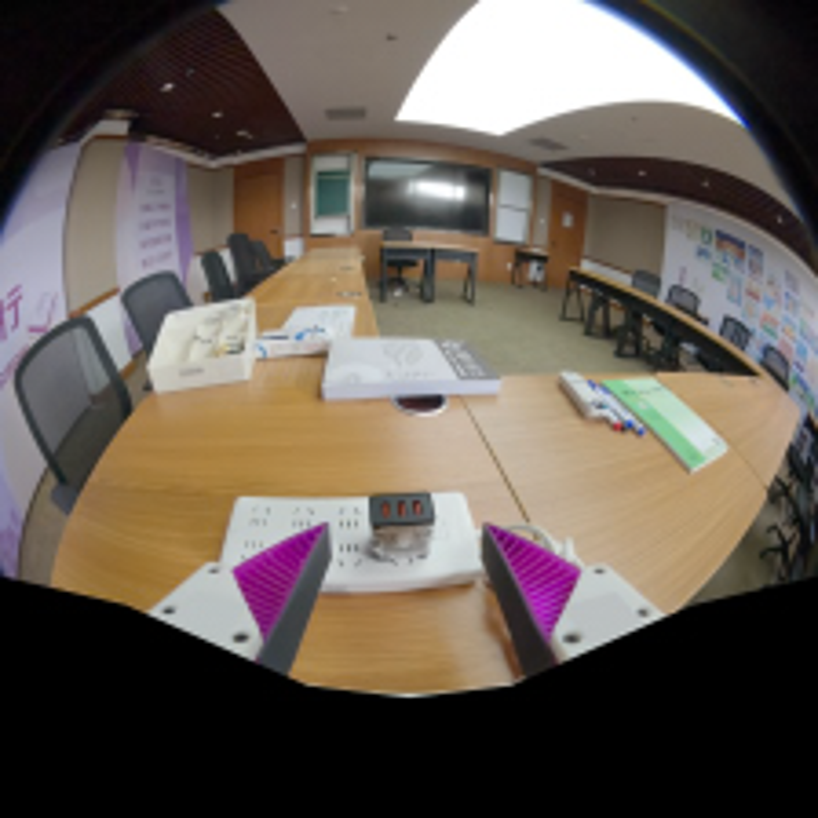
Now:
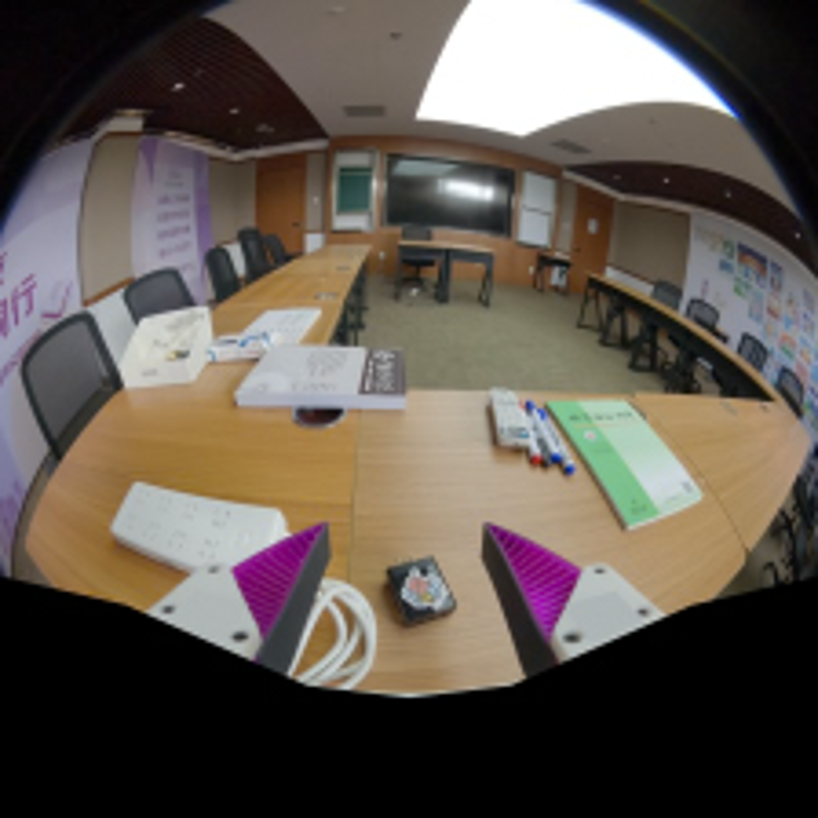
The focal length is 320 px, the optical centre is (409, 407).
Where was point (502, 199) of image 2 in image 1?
[479, 197]
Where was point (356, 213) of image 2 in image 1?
[334, 217]
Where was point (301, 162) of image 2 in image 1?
[278, 167]
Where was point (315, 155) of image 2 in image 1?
[293, 159]
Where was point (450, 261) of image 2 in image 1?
[435, 260]
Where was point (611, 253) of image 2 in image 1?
[586, 246]
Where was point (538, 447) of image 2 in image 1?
[615, 416]
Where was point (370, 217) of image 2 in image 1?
[348, 220]
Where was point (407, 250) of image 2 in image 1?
[391, 251]
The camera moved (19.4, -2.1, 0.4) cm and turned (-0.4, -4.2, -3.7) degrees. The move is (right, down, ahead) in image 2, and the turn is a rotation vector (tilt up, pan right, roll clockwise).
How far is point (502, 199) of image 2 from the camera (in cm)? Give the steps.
In image 1: (479, 197)
Lens distortion: too large to triangulate
Estimated depth ≈ 459.1 cm
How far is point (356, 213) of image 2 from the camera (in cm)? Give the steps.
In image 1: (334, 217)
Lens distortion: too large to triangulate
Estimated depth ≈ 460.8 cm
